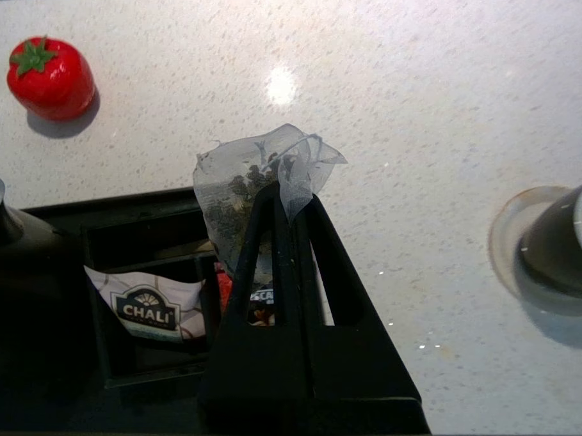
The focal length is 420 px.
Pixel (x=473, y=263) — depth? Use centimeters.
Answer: Pixel (x=473, y=263) appears at a camera distance of 37.1 cm.
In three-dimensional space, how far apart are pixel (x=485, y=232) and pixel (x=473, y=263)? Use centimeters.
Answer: The Euclidean distance from pixel (x=485, y=232) to pixel (x=473, y=263) measures 3.0 cm.
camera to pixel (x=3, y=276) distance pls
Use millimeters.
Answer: From where the picture was taken, pixel (x=3, y=276) is about 201 mm away.
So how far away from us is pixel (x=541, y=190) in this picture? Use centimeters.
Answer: The depth of pixel (x=541, y=190) is 39.1 cm.
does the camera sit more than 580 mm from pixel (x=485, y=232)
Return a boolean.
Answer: False
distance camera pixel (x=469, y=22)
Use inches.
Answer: Seen from the camera, pixel (x=469, y=22) lies at a depth of 16.7 in.
